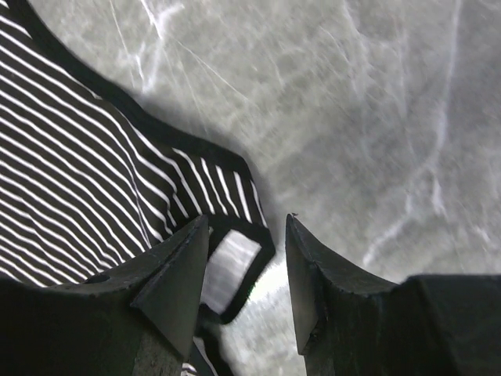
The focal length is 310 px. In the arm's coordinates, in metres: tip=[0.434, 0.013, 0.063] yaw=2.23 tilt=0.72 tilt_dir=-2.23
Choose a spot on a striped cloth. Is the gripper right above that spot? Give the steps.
Striped cloth: at (98, 187)
Where the gripper would land: (265, 201)
Gap right in the image ≈ -0.120 m
Gap up in the image ≈ 0.005 m
Image right, in the arm's axes = (cos(yaw), sin(yaw)) = (cos(2.23), sin(2.23)) = (-0.612, 0.790)
Image up, in the arm's axes = (-sin(yaw), cos(yaw)) = (-0.790, -0.612)
Move = gap right × image right + gap up × image up = -0.120 × (-0.612, 0.790) + 0.005 × (-0.790, -0.612) = (0.069, -0.098) m
New position = tip + move = (0.434, 0.013) + (0.069, -0.098) = (0.503, -0.085) m
Length of the move = √(0.069² + (-0.098)²) = 0.120 m
Lined up (within 0.02 m)? 0.120 ≥ 0.02, so no
